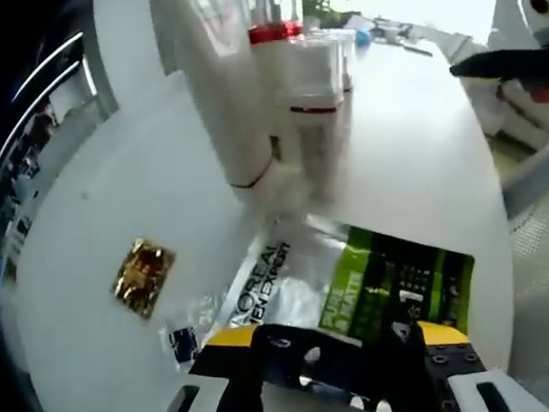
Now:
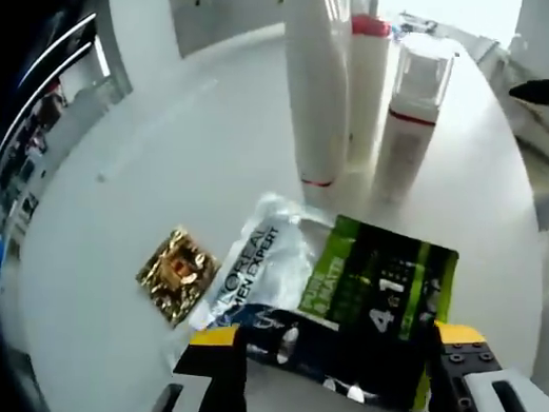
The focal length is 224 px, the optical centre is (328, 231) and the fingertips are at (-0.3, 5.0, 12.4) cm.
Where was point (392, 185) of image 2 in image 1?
[314, 180]
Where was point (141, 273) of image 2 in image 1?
[113, 284]
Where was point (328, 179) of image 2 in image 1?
[251, 181]
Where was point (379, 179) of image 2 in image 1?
[304, 176]
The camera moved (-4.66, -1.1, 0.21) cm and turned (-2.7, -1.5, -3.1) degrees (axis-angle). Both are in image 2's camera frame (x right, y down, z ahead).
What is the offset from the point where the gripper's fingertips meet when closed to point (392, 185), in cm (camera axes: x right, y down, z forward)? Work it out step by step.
Same point in image 1: (314, 180)
Lens distortion: small
Corrected for the turn = (314, 180) rotated by (2.7, 1.5, 3.1) degrees = (323, 168)
Shift in x = 323 - 392 = -69 px
Pixels from centre = 323 - 328 = -5 px
Depth = (focal length * move right - pixels from centre * move ahead) / shift = (224 * (-4.66) - (-5) * 0.21) / (-69) = (-1043.84 - (-1.05)) / (-69) = -1042.79 / (-69) = 15.1 cm
Right of the camera ≈ 4.5 cm
Down from the camera ≈ -3.2 cm
Offset = (right, down, depth) - fingertips = (4.5, -3.2, 15.1) - (-0.3, 5.0, 12.4) = (4.8, -8.2, 2.7) cm
If I closed now, would that point be between the fingertips? no
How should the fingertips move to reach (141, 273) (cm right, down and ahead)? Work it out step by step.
Same point in image 1: (113, 284)
Lens distortion: too large to triangulate
Depth ≈ 13.8 cm
Right of the camera ≈ -15.9 cm
Down from the camera ≈ 3.6 cm
Offset = (right, down, depth) - fingertips = (-15.9, 3.6, 13.8) - (-0.3, 5.0, 12.4) = (-15.6, -1.4, 1.4) cm
If I closed now, would that point be between the fingertips? no
